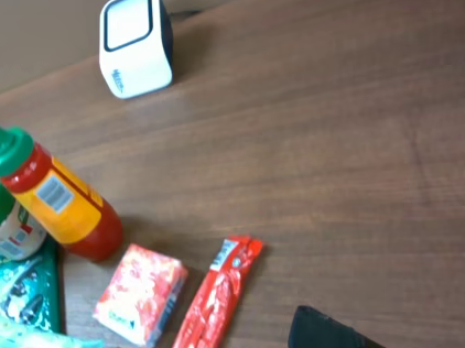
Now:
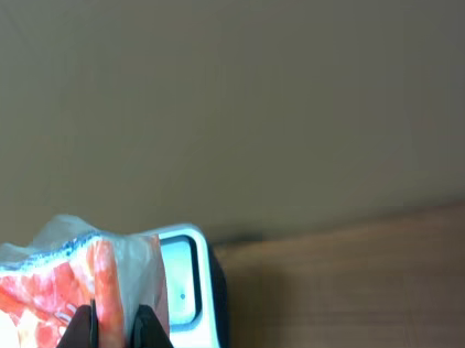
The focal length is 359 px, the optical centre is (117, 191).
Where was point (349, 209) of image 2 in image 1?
out of view
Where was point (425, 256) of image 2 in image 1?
out of view
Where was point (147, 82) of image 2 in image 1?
out of view
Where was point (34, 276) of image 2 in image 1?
out of view
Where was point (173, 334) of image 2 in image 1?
[133, 45]
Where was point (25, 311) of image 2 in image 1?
out of view
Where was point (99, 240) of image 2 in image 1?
out of view
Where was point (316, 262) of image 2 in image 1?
[234, 13]
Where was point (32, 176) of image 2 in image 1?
out of view
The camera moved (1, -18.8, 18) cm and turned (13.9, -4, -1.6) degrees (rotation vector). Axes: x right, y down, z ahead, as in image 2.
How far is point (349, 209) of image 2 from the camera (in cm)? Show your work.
In image 1: out of view, so can't triangulate
Depth by eye: about 34.5 cm
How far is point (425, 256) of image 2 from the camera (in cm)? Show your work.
In image 1: out of view, so can't triangulate
Depth by eye: about 30.0 cm
